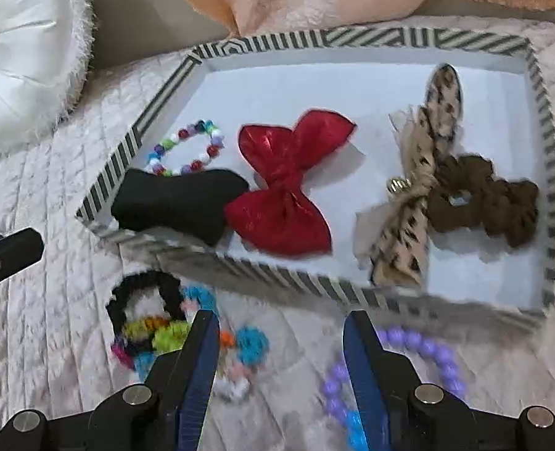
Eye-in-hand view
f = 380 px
In this image, the depth of the brown scrunchie at (488, 205) is roughly 7.2 inches.
When the leopard-print bow at (420, 208) and the black scrunchie at (139, 284) are compared by camera distance, the farther is the black scrunchie.
The camera is separated from the striped tray at (547, 134) by 7.5 inches.
